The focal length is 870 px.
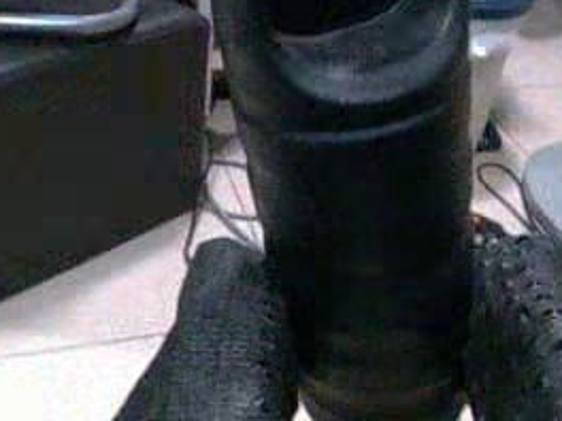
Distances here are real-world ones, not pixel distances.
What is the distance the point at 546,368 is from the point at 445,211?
0.02m

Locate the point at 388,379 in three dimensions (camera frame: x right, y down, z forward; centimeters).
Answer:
(1.2, 1.8, 9.3)

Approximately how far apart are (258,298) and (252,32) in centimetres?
2.9

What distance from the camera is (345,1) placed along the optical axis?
0.07 metres

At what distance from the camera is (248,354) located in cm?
7.6

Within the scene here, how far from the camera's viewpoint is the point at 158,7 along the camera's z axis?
1.05 m

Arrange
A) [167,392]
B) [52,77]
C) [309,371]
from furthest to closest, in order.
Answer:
[52,77]
[309,371]
[167,392]

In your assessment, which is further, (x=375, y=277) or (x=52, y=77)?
(x=52, y=77)

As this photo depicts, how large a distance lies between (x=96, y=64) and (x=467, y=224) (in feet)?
3.05

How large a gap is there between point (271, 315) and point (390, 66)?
2.9 cm

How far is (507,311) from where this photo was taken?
82 mm

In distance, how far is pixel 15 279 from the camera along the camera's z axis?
41.00 inches

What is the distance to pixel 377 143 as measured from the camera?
0.237ft

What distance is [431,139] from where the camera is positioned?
0.07m

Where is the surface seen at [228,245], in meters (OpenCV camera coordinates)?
(-0.006, 0.004, 0.100)

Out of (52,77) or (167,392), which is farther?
(52,77)

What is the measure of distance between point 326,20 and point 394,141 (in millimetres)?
12

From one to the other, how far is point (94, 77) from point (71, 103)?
3.9cm

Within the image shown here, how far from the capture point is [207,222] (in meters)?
1.20

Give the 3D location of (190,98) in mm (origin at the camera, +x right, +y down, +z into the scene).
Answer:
(-115, -143, 1106)

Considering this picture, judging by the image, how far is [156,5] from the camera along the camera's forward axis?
1052mm

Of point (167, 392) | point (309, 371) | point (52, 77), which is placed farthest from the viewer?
point (52, 77)
